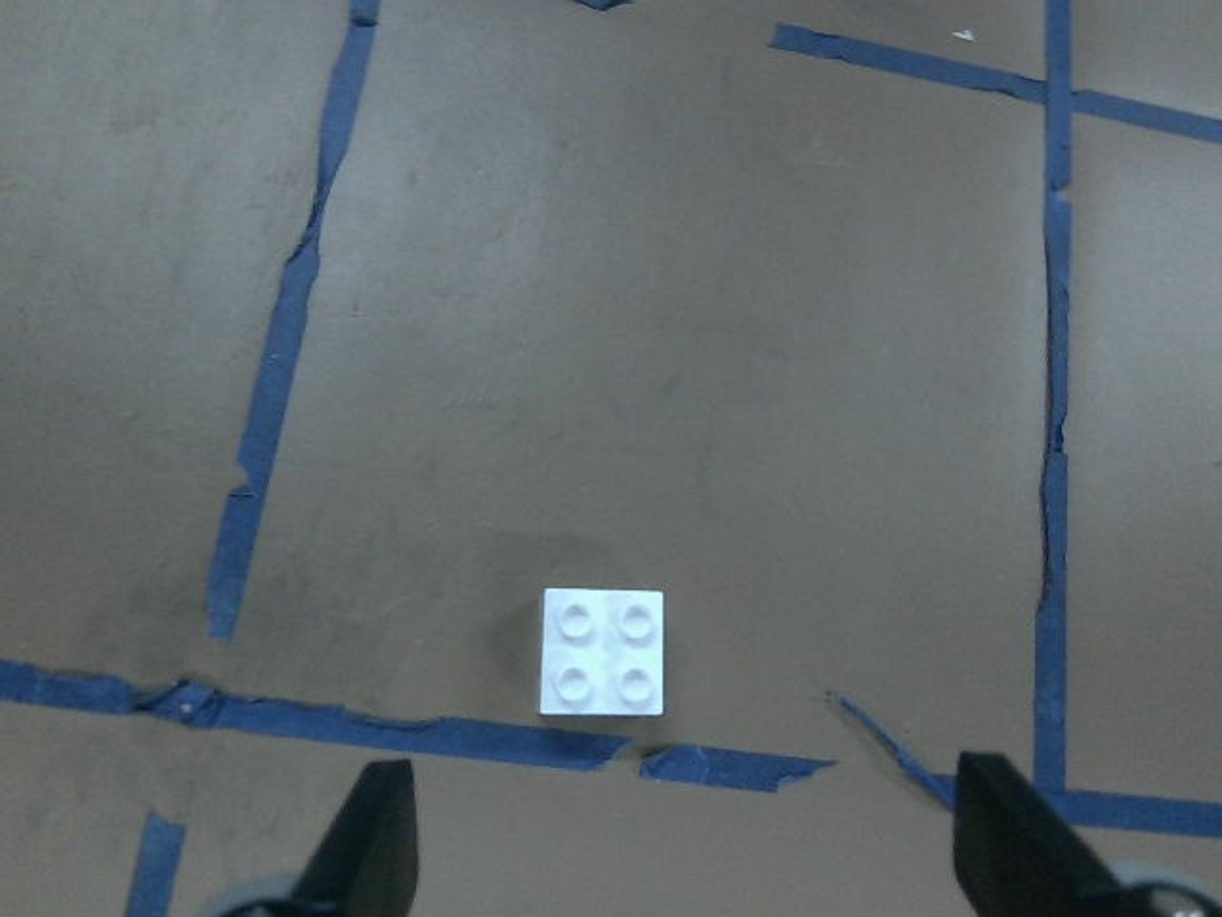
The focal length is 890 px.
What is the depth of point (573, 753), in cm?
24.3
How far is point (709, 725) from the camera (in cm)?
25.0
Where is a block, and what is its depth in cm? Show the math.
Position in the image: (604, 635)
Endpoints: (601, 713), (604, 590)
Span in the image = sqrt((604 - 601)**2 + (713 - 590)**2) = 123 px
True span ~ 3.1 cm
Distance from the camera = focal length * true span / span in the image = 890 * 3.1 / 123 = 22.4 cm
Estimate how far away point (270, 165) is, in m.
0.271
